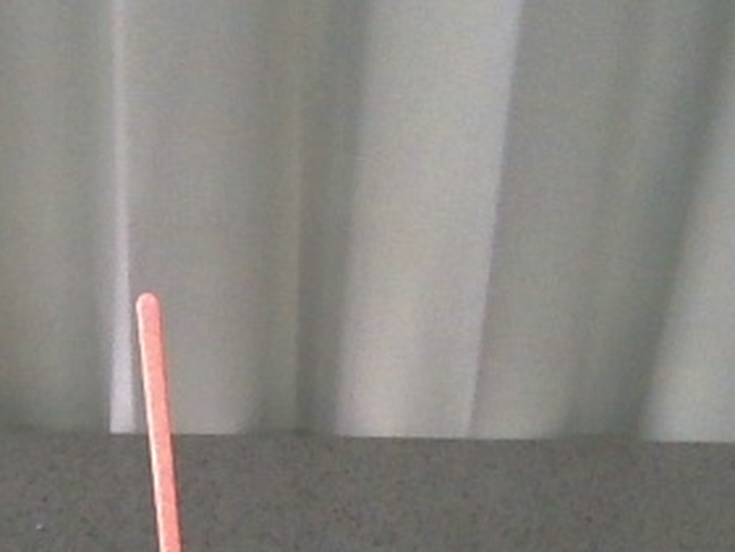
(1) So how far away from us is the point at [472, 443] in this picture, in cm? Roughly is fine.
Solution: 66 centimeters
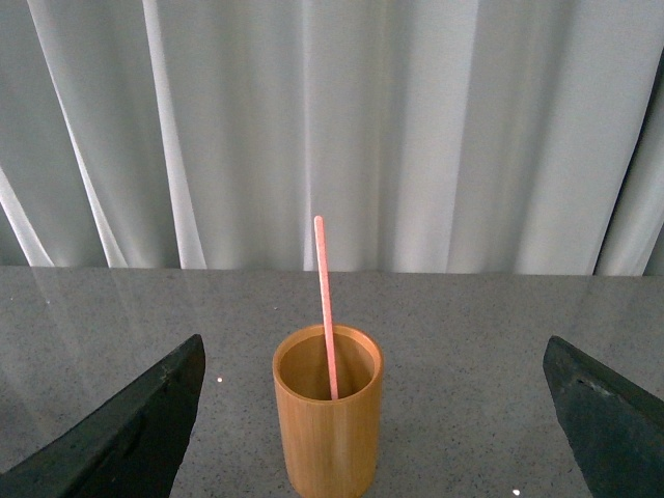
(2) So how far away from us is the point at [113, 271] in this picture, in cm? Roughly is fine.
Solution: 67 centimeters
